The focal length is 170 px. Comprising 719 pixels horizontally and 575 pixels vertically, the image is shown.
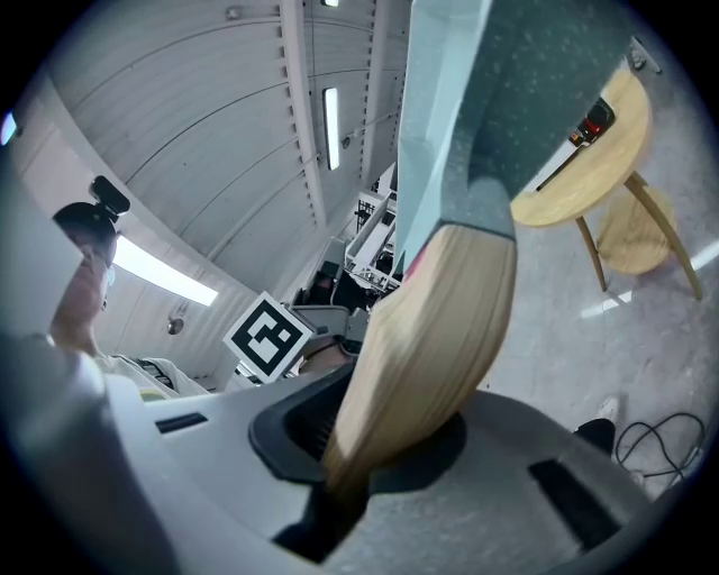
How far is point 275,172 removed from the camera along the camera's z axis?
1.946 metres

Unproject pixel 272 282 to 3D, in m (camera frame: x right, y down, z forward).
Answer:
(-1.830, -0.050, 3.261)

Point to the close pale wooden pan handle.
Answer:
(439,336)

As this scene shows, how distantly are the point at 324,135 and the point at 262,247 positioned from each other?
2.153m

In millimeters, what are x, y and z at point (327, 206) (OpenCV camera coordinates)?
(-786, -1835, 3696)

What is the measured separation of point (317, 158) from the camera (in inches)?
97.67

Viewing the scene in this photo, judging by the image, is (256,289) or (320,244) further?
(320,244)

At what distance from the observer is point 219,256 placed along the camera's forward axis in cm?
181.8

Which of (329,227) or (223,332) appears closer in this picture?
(223,332)

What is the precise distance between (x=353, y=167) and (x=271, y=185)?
8.315 feet

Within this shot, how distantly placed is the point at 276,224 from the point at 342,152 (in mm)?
2038

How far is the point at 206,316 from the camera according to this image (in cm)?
197.9

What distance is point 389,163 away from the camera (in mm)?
5502

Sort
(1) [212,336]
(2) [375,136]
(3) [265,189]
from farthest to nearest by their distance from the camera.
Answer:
(2) [375,136], (1) [212,336], (3) [265,189]

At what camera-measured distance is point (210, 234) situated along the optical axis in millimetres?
1557

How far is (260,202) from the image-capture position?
2001 millimetres

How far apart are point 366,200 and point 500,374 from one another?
449.5 cm

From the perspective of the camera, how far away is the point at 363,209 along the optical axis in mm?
4711
